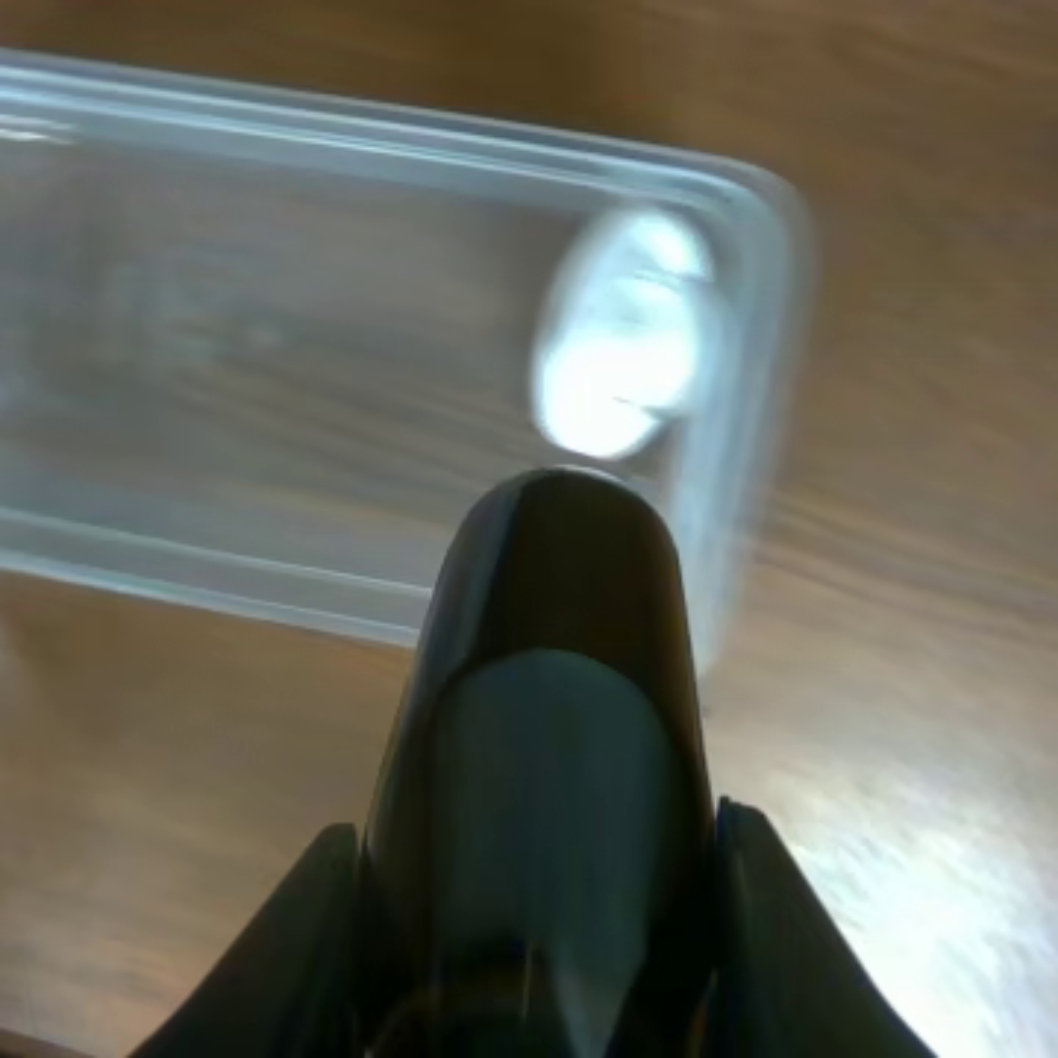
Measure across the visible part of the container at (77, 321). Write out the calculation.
Real span ≈ 18.9 cm
Opposite edges: (126, 589), (201, 80)
Apparent span = sqrt((201 - 126)^2 + (589 - 80)^2) = 514 px
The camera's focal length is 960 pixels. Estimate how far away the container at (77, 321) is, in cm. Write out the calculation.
Depth = focal length * real span / apparent span = 960 * 18.9 / 514 = 35.3 cm
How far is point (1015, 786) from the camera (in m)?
0.349
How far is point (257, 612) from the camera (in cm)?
37.0
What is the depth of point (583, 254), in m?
0.325
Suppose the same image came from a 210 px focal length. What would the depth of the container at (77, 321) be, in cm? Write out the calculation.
Depth = focal length * real span / apparent span = 210 * 18.9 / 514 = 7.7 cm
